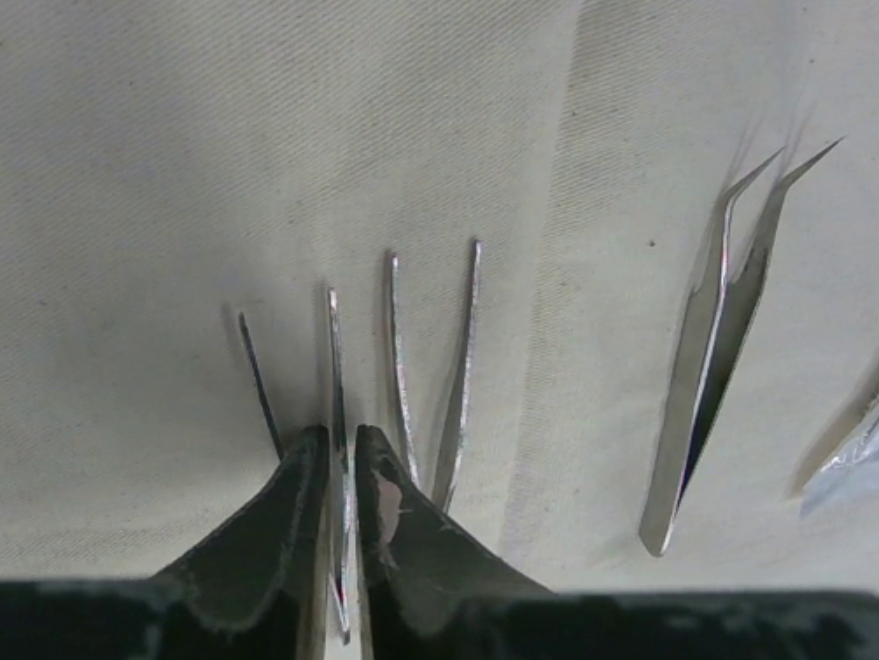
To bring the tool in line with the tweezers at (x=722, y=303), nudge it right.
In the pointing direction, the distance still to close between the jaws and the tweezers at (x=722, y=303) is 2.9 cm.
